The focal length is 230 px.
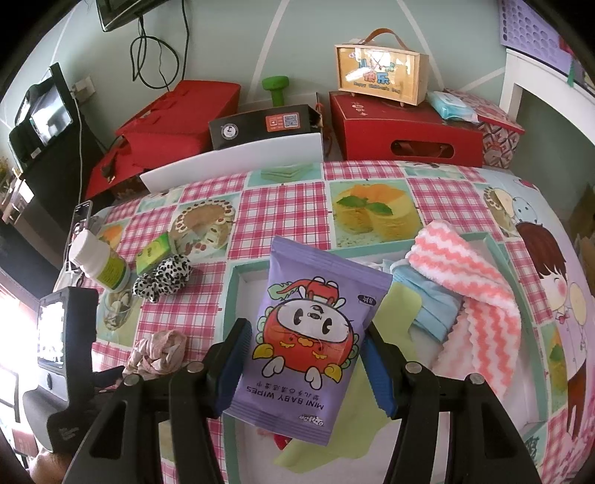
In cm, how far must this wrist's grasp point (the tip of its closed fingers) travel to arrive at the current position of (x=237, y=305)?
10.9

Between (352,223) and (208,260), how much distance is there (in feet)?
0.62

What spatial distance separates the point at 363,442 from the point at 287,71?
0.77 m

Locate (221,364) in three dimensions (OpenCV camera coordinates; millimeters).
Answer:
(-30, 39, 76)

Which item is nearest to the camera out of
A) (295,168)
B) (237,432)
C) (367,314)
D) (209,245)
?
(367,314)

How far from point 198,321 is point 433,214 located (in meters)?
0.32

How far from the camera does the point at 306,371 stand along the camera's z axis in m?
0.10

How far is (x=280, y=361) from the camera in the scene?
3.89 inches

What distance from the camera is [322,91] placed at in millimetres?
521

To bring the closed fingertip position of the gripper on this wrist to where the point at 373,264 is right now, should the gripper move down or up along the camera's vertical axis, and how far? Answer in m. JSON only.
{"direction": "up", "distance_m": 0.034}

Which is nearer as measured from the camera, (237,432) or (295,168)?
(237,432)

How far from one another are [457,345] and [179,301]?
0.991 ft

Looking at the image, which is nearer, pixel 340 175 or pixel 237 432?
pixel 237 432

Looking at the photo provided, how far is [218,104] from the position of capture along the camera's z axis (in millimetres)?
406

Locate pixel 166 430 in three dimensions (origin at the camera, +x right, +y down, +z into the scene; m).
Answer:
(-0.143, 0.178, 0.160)

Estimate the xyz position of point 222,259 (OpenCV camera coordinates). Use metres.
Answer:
(-0.098, -0.004, 0.273)

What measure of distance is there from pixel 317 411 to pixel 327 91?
710 millimetres

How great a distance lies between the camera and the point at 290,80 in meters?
0.50

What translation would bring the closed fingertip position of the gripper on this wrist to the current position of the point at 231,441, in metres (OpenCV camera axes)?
(-0.059, 0.111, 0.009)

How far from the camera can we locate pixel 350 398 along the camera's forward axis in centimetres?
15.3

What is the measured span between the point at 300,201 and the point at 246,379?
253mm

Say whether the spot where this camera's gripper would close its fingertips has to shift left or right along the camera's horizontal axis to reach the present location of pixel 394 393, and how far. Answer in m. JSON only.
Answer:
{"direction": "right", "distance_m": 0.031}

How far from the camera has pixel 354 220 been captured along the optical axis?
0.905ft

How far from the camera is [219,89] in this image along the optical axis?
442 mm

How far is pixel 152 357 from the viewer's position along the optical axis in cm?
18.7

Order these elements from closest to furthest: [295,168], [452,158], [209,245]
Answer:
1. [209,245]
2. [295,168]
3. [452,158]
